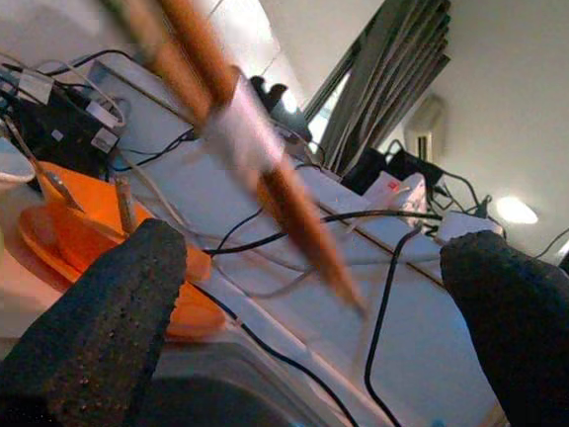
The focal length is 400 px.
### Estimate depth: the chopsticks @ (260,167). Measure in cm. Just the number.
11

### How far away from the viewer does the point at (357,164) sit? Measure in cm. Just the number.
60

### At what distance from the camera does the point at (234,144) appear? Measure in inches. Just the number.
4

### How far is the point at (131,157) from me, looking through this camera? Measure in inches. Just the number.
27

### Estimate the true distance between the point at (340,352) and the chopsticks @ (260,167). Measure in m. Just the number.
0.43

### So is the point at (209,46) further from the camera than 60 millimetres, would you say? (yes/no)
Yes.

